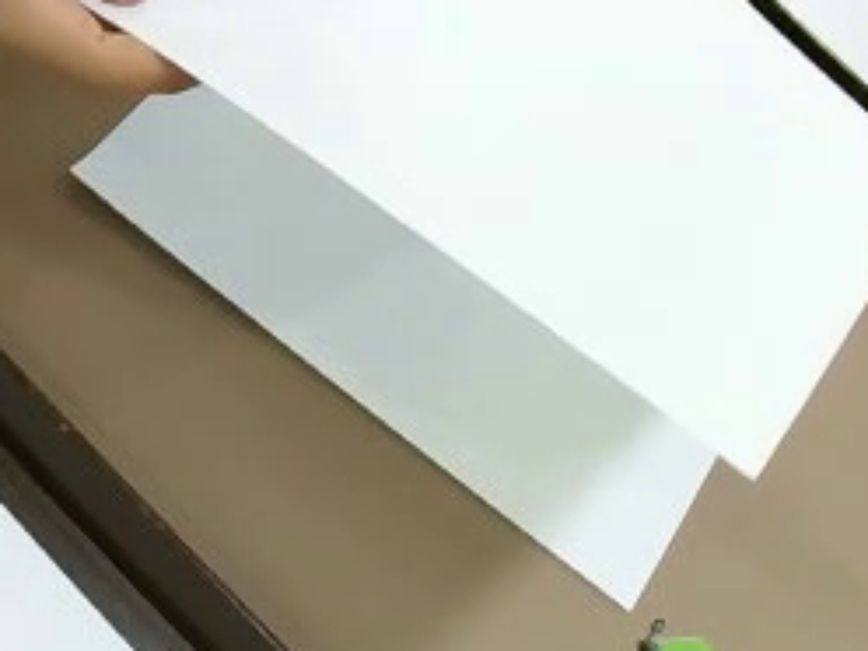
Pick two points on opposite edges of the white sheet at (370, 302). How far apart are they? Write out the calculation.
True span ≈ 29.5 cm
Edges: (129, 117), (670, 533)
Span in the image = √((670 − 129)² + (533 − 117)²) = 682 px
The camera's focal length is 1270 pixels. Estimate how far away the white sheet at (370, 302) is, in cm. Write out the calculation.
Depth = focal length × true span ÷ span in the image = 1270 × 29.5 ÷ 682 = 54.9 cm
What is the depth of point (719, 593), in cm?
50.8
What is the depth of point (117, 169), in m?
0.533
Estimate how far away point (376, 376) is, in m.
0.518
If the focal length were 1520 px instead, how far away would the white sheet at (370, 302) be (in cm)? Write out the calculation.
Depth = focal length × true span ÷ span in the image = 1520 × 29.5 ÷ 682 = 65.7 cm
